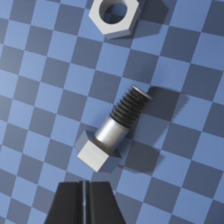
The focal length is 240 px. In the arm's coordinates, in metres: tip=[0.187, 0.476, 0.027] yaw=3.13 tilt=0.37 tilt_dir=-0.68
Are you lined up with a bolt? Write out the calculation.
Bolt: at (111, 133)
Where the gripper would land: (113, 159)
Error right in the image ~ -0.001 m
Error up in the image ~ 0.015 m
Image right, in the arm's axes = (cos(yaw), sin(yaw)) = (cos(3.13), sin(3.13)) = (-1.000, 0.012)
Image up, in the arm's axes = (-sin(yaw), cos(yaw)) = (-0.012, -1.000)
Move = error right * image right + error up * image up = -0.001 * (-1.000, 0.012) + 0.015 * (-0.012, -1.000) = (0.001, -0.015) m
New position = tip + move = (0.187, 0.476) + (0.001, -0.015) = (0.188, 0.461) m
Distance to move = sqrt(0.001**2 + (-0.015)**2) = 0.015 m
Lined up (within 0.02 m)? 0.015 < 0.02, so yes
